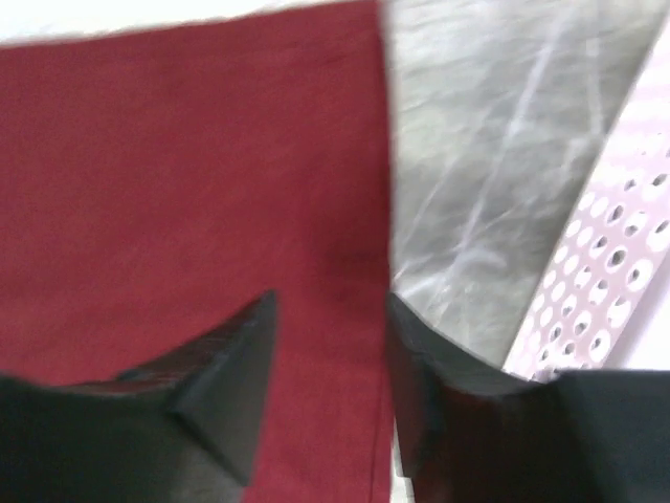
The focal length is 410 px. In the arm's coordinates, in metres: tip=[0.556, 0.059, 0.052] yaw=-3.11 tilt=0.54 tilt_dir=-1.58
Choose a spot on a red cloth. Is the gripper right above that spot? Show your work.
Red cloth: pixel (192, 168)
Going straight down, the gripper lands at: (330, 266)
Gap right in the picture ~ -0.055 m
Gap up in the picture ~ 0.044 m
Picture right, in the arm's axes = (cos(yaw), sin(yaw)) = (cos(-3.11), sin(-3.11)) = (-1.000, -0.032)
Picture up, in the arm's axes = (-sin(yaw), cos(yaw)) = (0.032, -1.000)
Move = gap right * picture right + gap up * picture up = -0.055 * (-1.000, -0.032) + 0.044 * (0.032, -1.000) = (0.056, -0.042) m
Goal = tip + move = (0.556, 0.059) + (0.056, -0.042) = (0.612, 0.017) m
Distance to move = sqrt(0.056**2 + (-0.042)**2) = 0.070 m
Lined up (within 0.02 m)? 0.070 >= 0.02, so no
